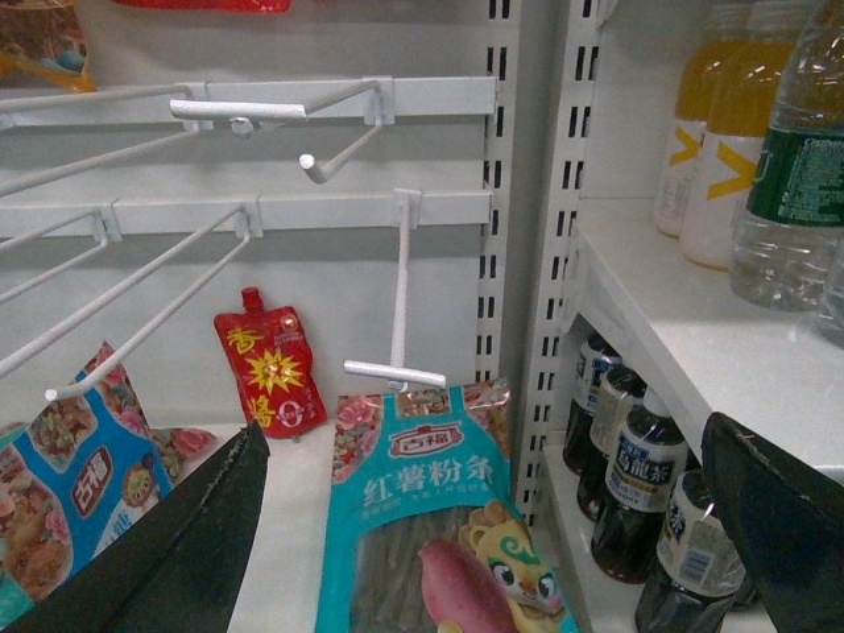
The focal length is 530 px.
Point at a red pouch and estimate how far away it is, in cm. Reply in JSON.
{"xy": [265, 343], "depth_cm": 56.7}
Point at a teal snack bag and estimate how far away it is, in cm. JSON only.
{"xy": [83, 471], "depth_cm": 32.7}
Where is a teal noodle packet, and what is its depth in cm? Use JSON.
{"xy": [431, 553], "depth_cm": 41.9}
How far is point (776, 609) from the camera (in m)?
0.08
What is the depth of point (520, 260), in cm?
58.3
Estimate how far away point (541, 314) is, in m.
0.59
